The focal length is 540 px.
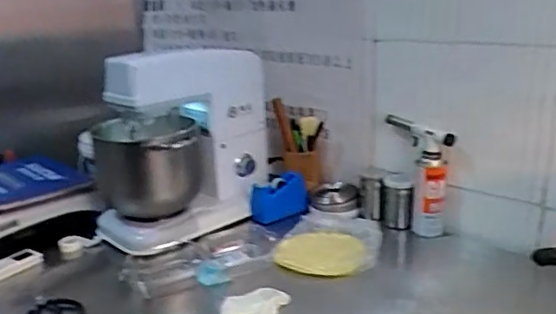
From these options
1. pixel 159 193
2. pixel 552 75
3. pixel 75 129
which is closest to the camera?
pixel 552 75

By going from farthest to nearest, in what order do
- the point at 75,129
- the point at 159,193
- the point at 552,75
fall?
the point at 75,129, the point at 159,193, the point at 552,75

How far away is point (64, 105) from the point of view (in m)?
1.581

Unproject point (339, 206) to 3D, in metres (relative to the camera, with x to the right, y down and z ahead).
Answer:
(0.141, 0.114, 1.236)

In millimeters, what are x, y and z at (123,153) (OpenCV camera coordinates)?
(-307, -8, 1073)

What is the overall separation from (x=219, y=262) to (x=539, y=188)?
2.054 ft

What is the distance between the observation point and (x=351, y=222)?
3.768 feet

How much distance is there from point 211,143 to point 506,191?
619 millimetres

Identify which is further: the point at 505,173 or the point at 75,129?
the point at 75,129

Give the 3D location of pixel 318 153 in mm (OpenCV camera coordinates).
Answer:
(97, -7, 1301)

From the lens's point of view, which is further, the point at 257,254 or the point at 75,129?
the point at 75,129

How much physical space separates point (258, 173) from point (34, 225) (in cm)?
51.9

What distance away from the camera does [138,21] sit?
5.125ft

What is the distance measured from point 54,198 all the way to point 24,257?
134 mm

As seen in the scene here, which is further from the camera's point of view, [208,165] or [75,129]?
[75,129]

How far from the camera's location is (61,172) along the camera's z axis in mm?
1261

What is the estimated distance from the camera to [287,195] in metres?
1.254

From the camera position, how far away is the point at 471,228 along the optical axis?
1102mm

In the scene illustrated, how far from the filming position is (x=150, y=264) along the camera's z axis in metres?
1.079

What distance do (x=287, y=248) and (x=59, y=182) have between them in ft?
1.805

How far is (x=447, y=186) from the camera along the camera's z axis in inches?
43.26

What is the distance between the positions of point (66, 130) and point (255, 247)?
0.745 m

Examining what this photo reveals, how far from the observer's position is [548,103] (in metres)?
0.949
